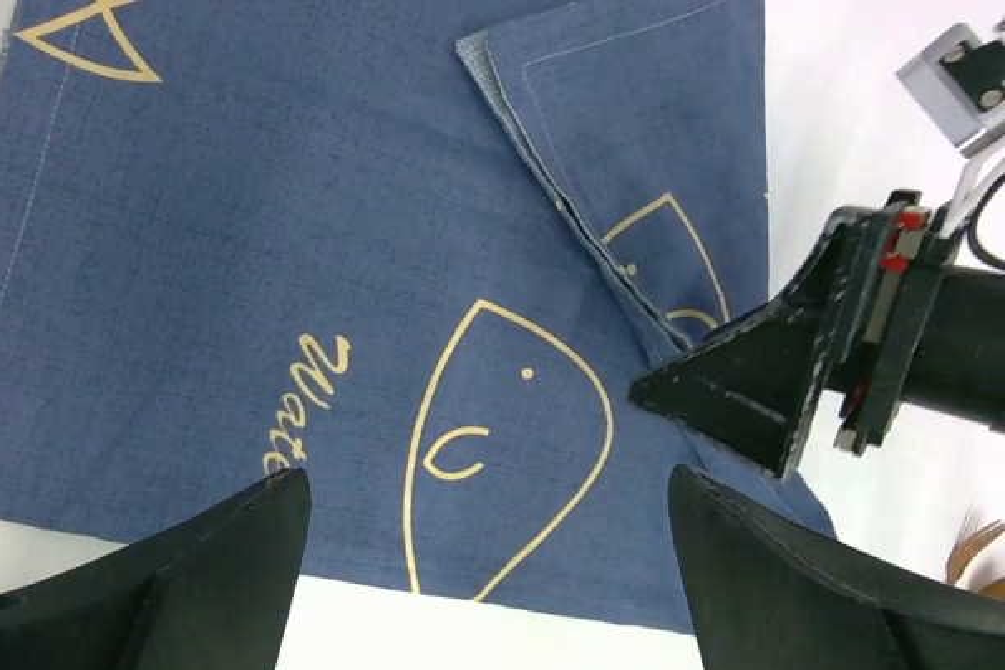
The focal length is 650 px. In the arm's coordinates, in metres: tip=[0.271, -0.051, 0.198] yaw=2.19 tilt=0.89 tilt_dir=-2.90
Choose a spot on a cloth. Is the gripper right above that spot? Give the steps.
Cloth: pixel (262, 241)
Where the gripper would land: (335, 417)
Error right in the picture: about -0.033 m
Error up in the picture: about 0.081 m
Picture right, in the arm's axes = (cos(yaw), sin(yaw)) = (cos(2.19), sin(2.19)) = (-0.580, 0.814)
Picture up, in the arm's axes = (-sin(yaw), cos(yaw)) = (-0.814, -0.580)
Move = error right * picture right + error up * picture up = -0.033 * (-0.580, 0.814) + 0.081 * (-0.814, -0.580) = (-0.047, -0.074) m
Target = tip + move = (0.271, -0.051) + (-0.047, -0.074) = (0.224, -0.125) m
Length of the move = sqrt((-0.047)^2 + (-0.074)^2) = 0.088 m
Lined up (within 0.02 m)? 0.088 >= 0.02, so no
